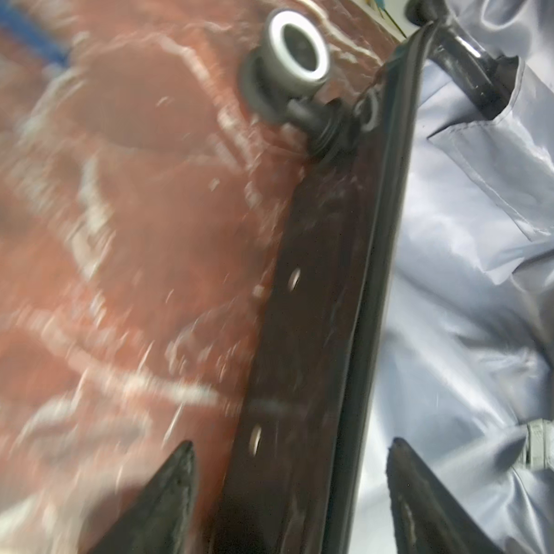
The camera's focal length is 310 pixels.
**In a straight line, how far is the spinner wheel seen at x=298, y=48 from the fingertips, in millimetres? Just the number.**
254

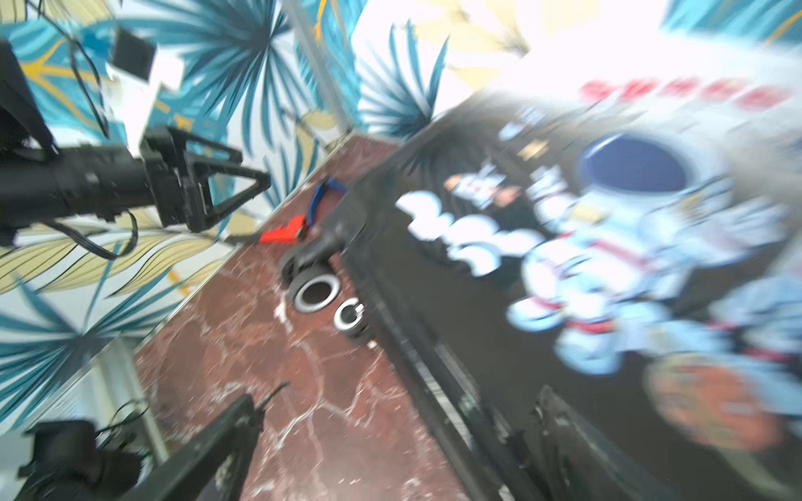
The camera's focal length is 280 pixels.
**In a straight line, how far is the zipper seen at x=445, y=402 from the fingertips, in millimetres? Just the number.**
81

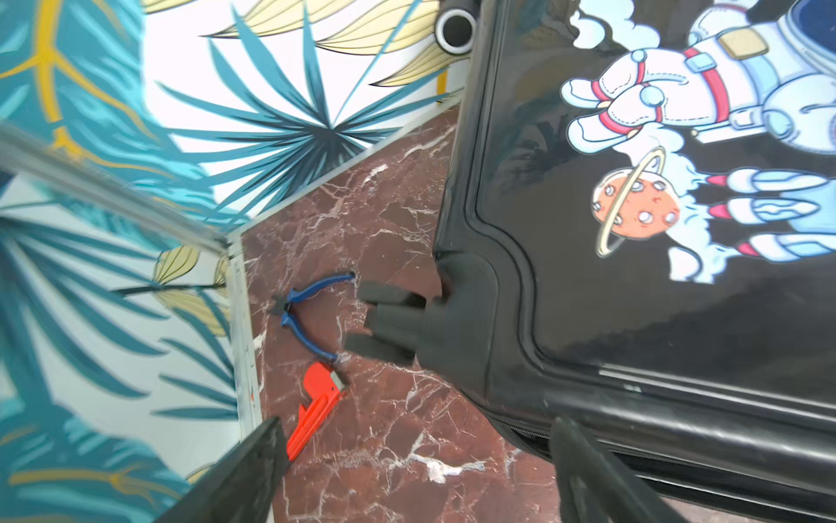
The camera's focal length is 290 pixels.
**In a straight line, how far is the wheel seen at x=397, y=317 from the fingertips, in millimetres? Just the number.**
95

